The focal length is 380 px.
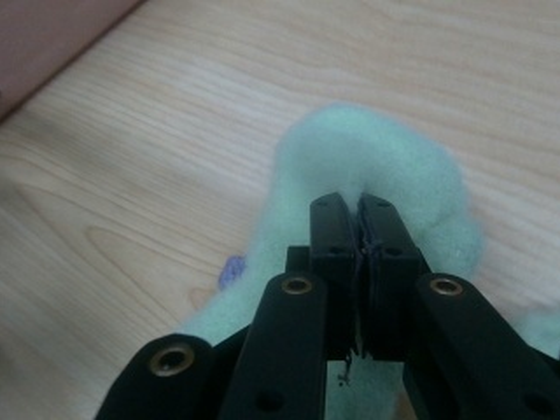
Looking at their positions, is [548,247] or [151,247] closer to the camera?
[548,247]

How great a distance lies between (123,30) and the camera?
23.6 centimetres

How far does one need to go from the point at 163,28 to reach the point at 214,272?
0.159 m

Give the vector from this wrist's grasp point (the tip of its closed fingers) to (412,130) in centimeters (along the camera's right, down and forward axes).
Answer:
(4.3, -4.3, 5.9)

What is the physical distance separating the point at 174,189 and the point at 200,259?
38 mm

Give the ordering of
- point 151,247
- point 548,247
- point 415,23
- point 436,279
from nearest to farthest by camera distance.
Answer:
1. point 436,279
2. point 548,247
3. point 151,247
4. point 415,23

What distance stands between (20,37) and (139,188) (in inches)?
3.97

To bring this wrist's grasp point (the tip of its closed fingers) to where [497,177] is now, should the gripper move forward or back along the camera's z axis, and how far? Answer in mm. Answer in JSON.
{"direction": "forward", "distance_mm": 42}

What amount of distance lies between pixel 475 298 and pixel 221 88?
0.171 meters

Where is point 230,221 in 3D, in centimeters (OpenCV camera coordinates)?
(-2.1, 0.5, 16.5)

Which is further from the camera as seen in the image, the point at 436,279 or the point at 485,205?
the point at 485,205

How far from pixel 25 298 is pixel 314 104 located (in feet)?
0.497

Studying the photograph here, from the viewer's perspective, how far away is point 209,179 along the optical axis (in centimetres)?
17.6

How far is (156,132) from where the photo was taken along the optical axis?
0.638 ft

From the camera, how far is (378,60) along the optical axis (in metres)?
0.194

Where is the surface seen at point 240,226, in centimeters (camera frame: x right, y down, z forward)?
(-1.6, 0.7, 16.3)

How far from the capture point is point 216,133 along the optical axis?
0.188m

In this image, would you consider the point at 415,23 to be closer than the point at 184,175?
No

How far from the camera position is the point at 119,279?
0.526 feet

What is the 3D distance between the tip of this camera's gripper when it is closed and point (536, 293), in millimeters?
81

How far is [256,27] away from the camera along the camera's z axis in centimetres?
22.0

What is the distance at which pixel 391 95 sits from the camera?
0.597 feet

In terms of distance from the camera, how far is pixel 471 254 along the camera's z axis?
0.130 m

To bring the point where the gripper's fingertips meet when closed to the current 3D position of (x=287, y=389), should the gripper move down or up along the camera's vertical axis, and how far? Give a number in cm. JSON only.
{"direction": "down", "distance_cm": 1.6}

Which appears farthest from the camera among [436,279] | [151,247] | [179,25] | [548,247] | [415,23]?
[179,25]

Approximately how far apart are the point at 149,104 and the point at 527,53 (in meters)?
0.195

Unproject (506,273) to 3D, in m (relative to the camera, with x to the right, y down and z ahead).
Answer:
(0.085, 0.024, 0.135)
